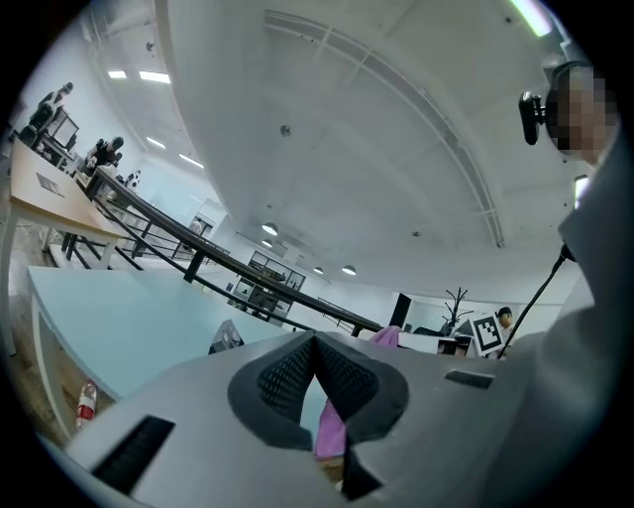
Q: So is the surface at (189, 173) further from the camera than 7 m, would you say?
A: No.
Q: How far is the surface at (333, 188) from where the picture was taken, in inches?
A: 126.2 in from the camera.
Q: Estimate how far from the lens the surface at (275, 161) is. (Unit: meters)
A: 2.982 m.
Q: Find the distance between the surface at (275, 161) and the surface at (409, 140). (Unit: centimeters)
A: My estimate is 266.3 cm.
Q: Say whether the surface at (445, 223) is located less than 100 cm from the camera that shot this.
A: No.
